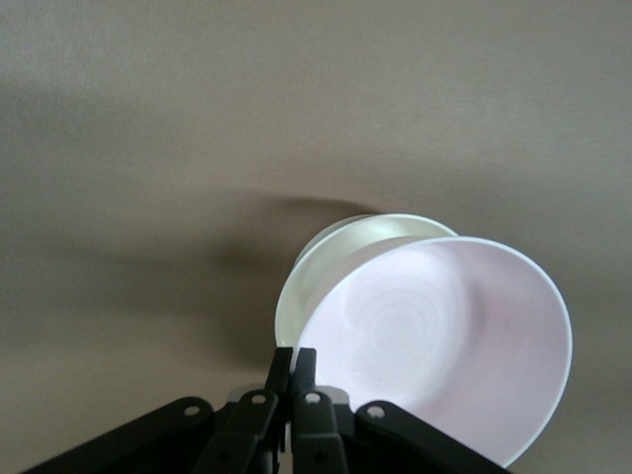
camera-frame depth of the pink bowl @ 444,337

The pink bowl @ 444,337 lies at roughly 18.7 cm from the camera.

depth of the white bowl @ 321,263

The white bowl @ 321,263 lies at roughly 20.2 cm from the camera.

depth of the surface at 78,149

The surface at 78,149 lies at roughly 19.4 cm from the camera.

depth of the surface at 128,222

The surface at 128,222 lies at roughly 20.8 cm from the camera.

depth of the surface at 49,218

The surface at 49,218 lies at roughly 20.2 cm from the camera.

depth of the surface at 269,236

The surface at 269,236 lies at roughly 22.1 cm from the camera.

